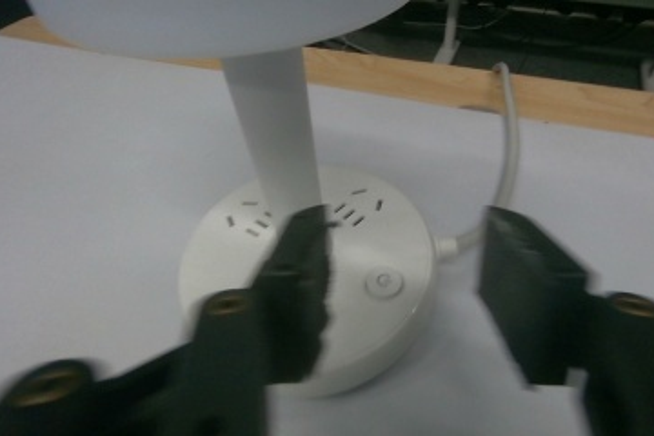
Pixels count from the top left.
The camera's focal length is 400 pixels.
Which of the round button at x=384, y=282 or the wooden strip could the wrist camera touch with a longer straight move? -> The wooden strip
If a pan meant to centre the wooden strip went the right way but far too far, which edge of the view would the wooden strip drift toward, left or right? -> Left
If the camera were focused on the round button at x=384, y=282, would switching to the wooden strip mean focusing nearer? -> No
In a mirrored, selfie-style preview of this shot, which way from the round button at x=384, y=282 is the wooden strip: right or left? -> Left
